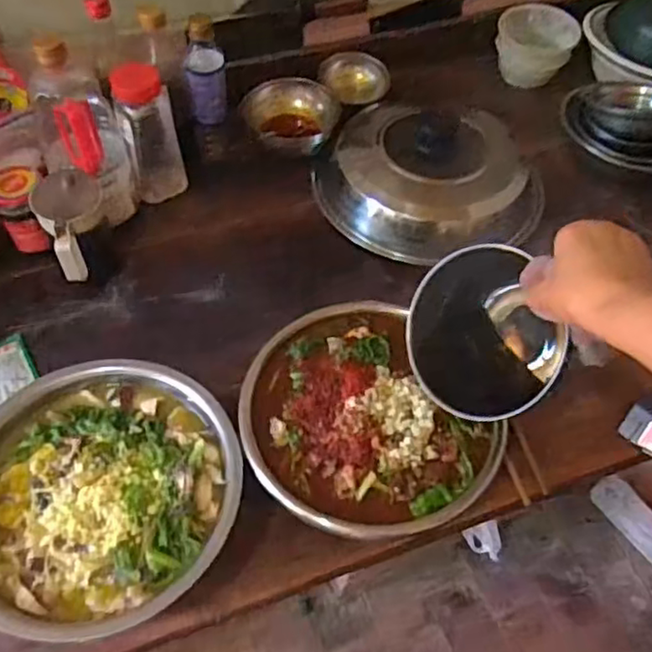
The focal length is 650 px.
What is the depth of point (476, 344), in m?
0.68
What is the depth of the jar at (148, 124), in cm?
95.2
